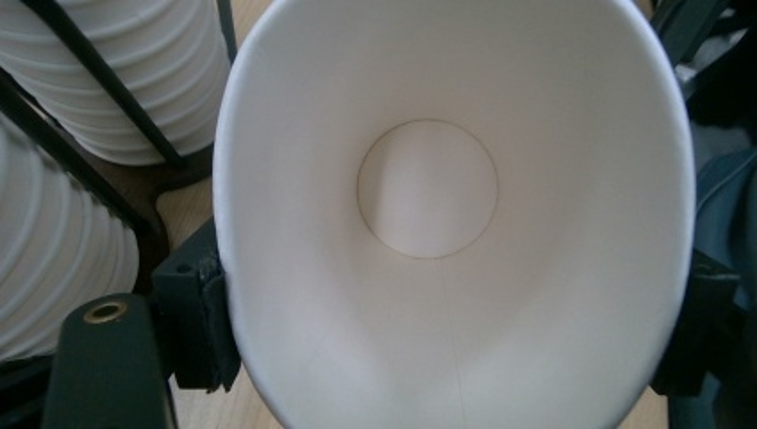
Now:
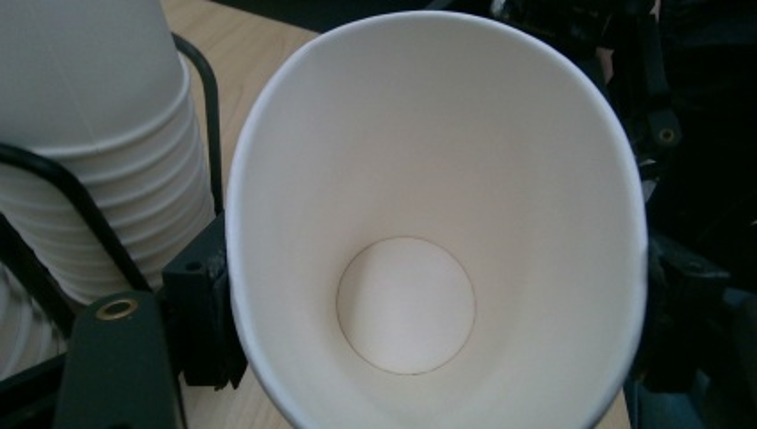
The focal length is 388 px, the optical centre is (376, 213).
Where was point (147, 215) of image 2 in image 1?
[148, 52]
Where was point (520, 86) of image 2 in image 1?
out of view
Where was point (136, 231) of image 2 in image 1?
[140, 72]
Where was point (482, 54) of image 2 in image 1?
out of view
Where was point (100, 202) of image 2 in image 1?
[87, 31]
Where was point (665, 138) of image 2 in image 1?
moved
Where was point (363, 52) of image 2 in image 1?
out of view
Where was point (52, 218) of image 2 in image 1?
[36, 53]
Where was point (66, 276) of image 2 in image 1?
[77, 127]
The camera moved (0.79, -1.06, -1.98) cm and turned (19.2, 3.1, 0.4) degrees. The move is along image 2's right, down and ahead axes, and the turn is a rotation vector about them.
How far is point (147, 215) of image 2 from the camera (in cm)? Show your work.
Same point in image 1: (148, 52)
Lens distortion: small
Without the rotation = (148, 52) rotated by (-19.2, -3.1, -0.4) degrees = (137, 189)
Parallax in y = 189 − 215 = -26 px
Pixels from centre = 189 − 213 = -24 px
Depth = (focal length × move down − pixels from centre × move ahead) ÷ parallax = (388 × (-1.06) − (-24) × (-1.98)) ÷ (-26) = (-411.28 − 47.52) ÷ (-26) = -458.8 ÷ (-26) = 17.6 cm
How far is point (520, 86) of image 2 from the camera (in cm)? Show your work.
Same point in image 1: out of view, so can't triangulate
Estimated depth ≈ 8.6 cm
